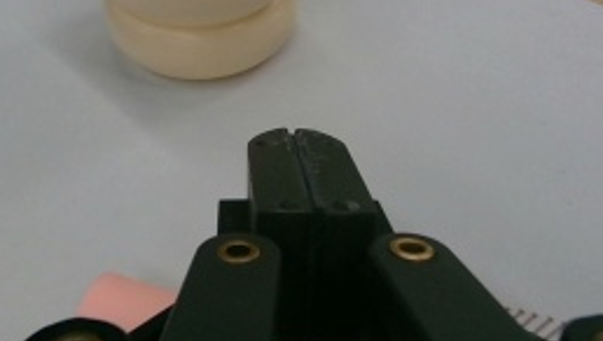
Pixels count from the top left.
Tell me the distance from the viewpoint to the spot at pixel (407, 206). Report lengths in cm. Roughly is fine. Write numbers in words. twenty-two centimetres
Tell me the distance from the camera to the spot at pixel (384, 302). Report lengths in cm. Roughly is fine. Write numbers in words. seven centimetres
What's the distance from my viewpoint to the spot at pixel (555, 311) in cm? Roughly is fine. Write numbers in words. twenty centimetres
